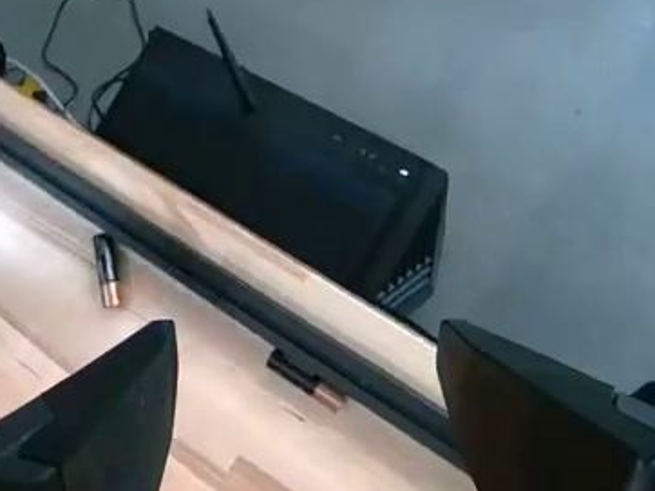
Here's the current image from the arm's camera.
Measured sideways from the fingers, the position of the loose battery located at (x=105, y=269) is 112 mm to the left.
In the gripper's forward direction, the gap from the tips to the loose battery located at (x=105, y=269) measures 254 mm.
